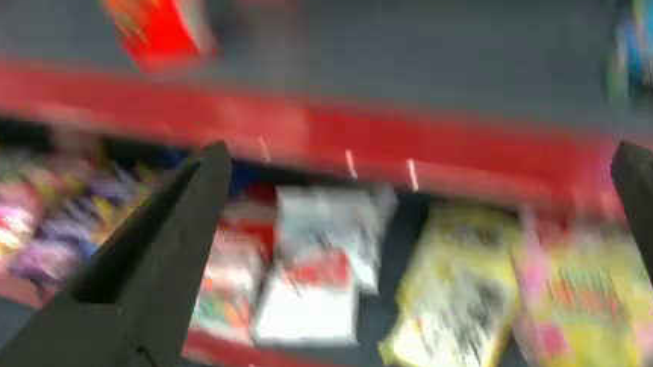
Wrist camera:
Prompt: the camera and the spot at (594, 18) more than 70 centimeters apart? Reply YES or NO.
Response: NO

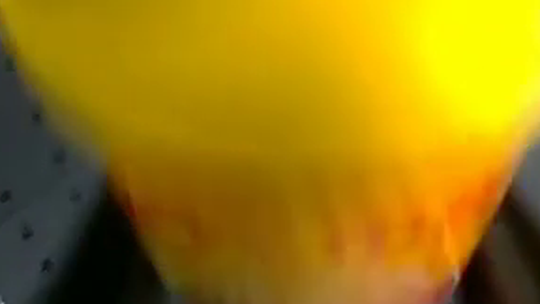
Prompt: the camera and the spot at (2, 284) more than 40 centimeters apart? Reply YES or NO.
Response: NO

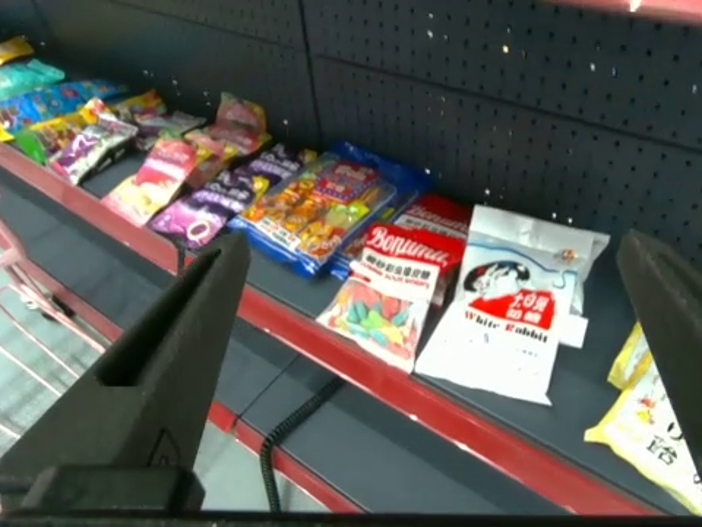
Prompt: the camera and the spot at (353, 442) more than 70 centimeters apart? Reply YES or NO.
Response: YES

